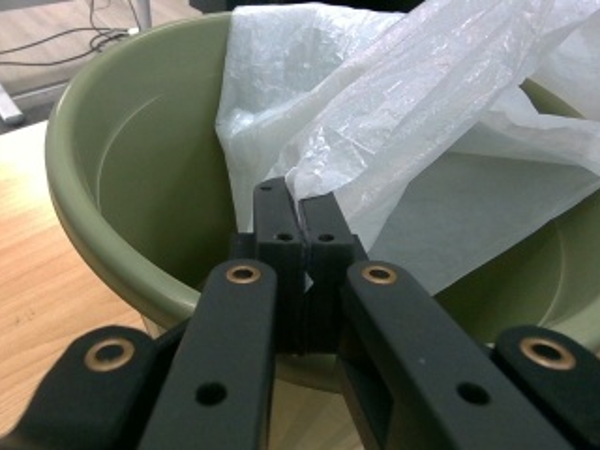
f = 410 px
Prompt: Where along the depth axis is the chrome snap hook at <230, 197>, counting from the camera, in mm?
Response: no chrome snap hook in this image

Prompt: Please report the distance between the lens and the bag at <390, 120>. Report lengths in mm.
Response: 126 mm

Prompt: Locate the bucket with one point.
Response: <128, 160>

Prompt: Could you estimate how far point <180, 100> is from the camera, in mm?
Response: 218 mm

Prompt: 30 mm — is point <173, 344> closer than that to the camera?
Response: no

